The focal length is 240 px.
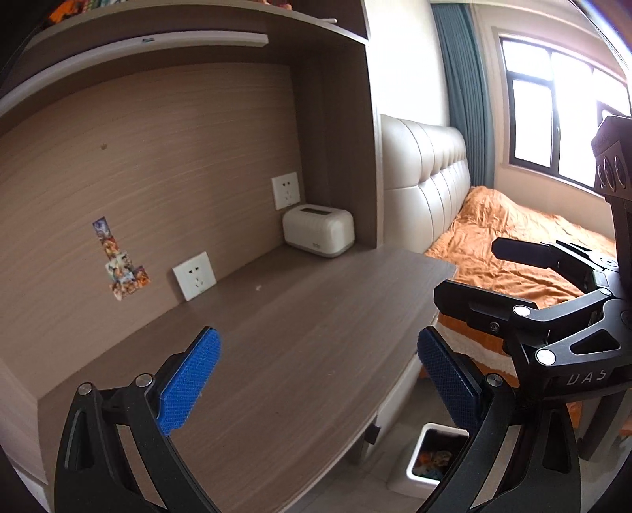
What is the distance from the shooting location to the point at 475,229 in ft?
3.95

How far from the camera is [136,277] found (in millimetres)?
382

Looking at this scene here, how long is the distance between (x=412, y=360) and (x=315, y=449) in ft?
0.61

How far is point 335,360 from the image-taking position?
12.84 inches

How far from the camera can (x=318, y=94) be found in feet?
1.59

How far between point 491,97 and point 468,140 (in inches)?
21.88

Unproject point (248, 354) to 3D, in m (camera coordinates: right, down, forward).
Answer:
(-0.104, 0.139, 0.348)

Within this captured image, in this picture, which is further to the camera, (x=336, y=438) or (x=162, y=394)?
(x=336, y=438)

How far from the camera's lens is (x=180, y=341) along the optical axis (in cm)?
37.6

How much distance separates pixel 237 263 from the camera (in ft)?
1.86

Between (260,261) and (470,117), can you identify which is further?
(470,117)

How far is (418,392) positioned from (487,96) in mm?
2384

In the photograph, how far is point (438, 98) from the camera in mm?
1477

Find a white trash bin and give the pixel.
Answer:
[414, 469]

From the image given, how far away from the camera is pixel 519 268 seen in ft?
2.76

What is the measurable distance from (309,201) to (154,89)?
50.1 centimetres

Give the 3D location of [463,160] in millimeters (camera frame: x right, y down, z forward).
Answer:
(1214, -859, 1607)

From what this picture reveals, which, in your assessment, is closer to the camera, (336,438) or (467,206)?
(336,438)

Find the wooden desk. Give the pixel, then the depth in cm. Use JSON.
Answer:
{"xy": [300, 339], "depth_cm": 36.7}
